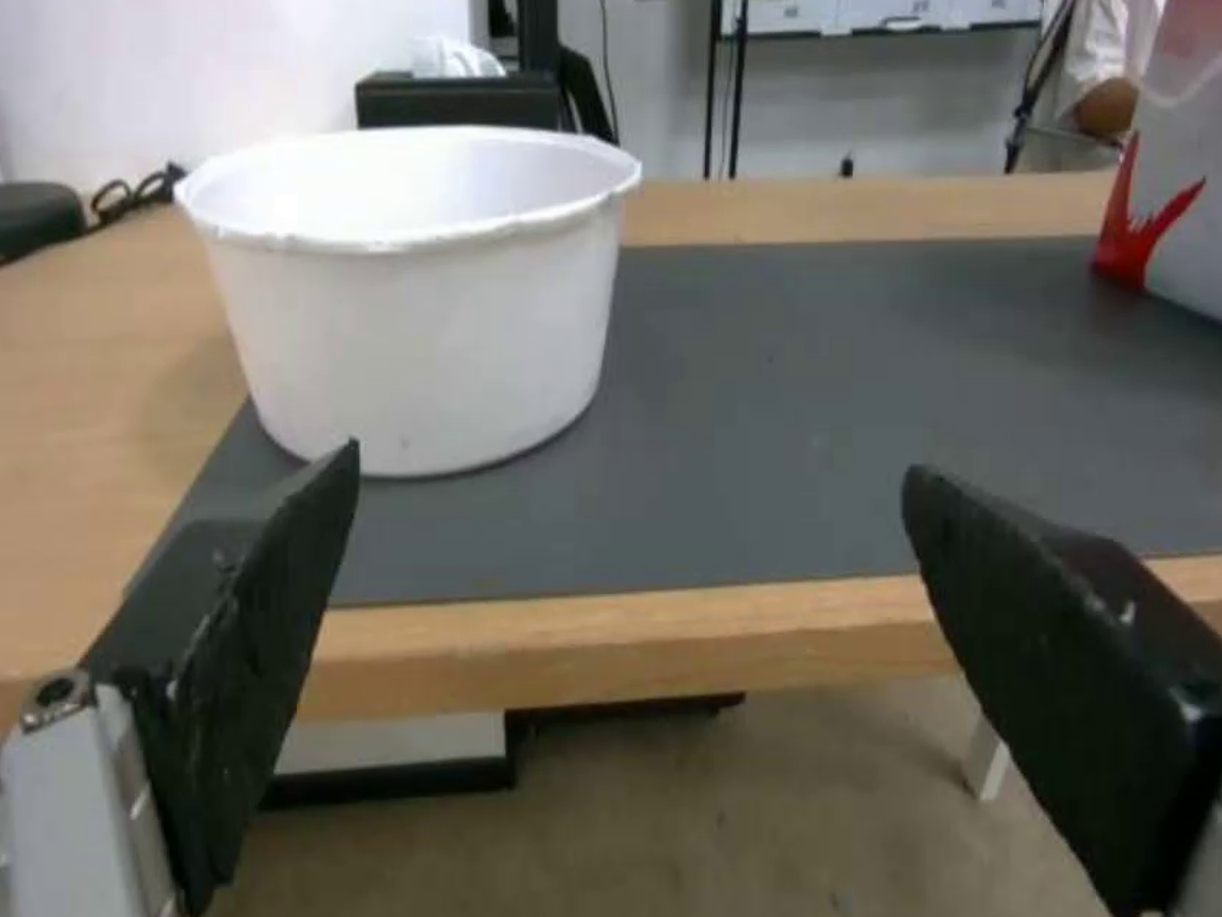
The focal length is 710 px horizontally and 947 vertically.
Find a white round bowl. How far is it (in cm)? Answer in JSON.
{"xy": [409, 289], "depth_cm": 29.0}
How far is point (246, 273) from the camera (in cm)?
29.6
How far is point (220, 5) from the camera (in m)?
0.759
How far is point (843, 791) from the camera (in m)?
1.241
